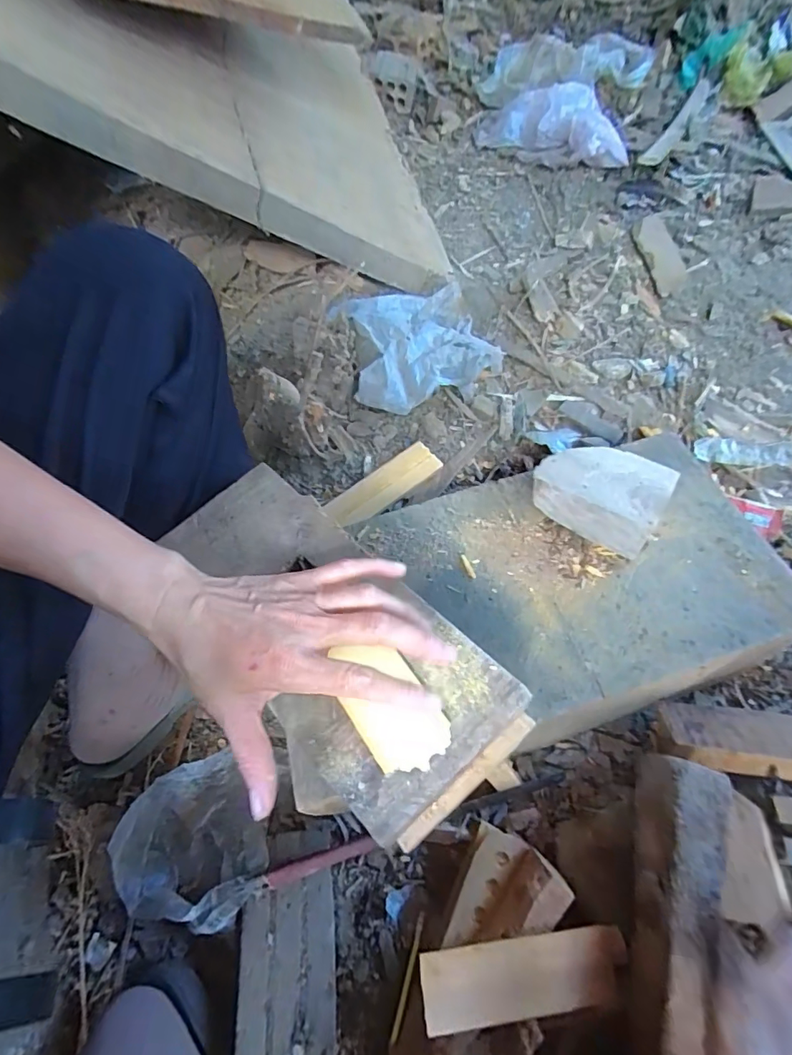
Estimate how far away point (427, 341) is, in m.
0.70
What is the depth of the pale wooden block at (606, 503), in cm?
46.2
